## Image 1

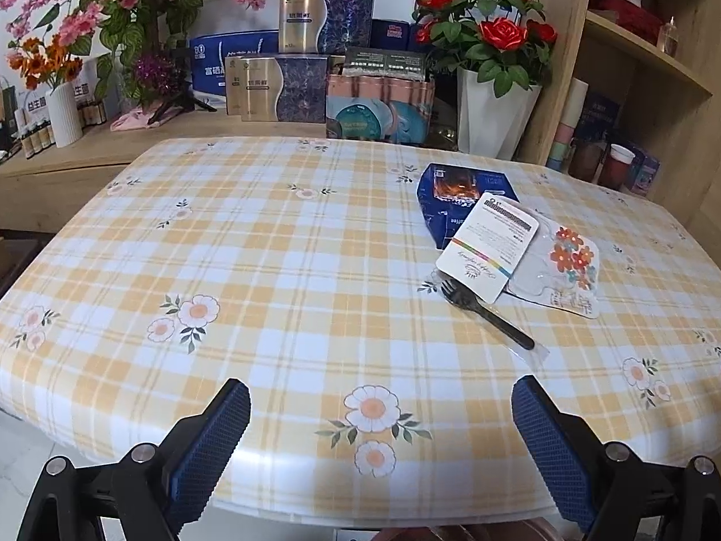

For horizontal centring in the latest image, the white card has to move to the left.
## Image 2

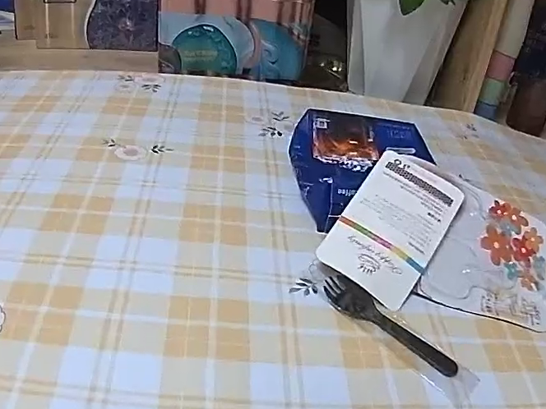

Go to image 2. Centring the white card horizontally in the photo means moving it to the left.
